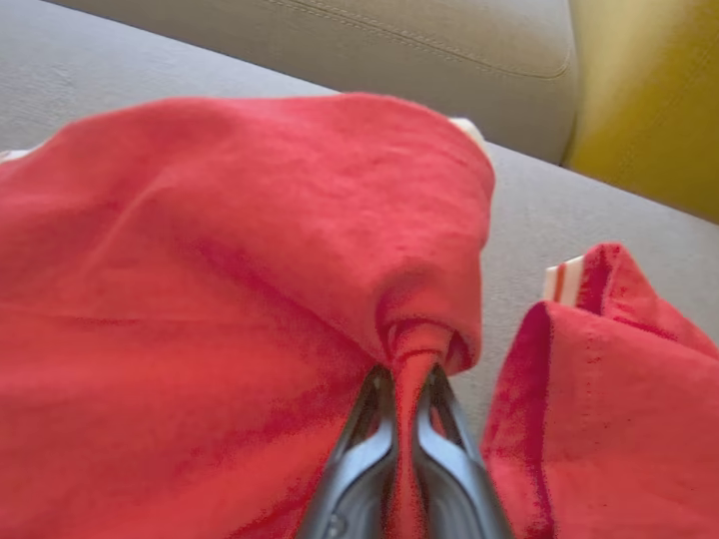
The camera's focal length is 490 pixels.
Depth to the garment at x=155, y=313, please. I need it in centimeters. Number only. 14.1
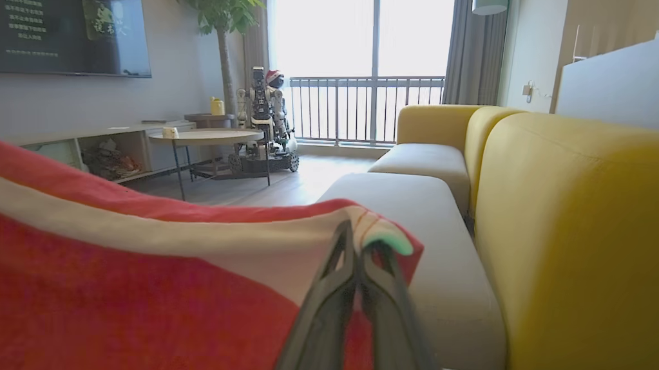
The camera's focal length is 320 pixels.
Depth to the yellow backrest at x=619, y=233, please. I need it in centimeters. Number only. 41.0
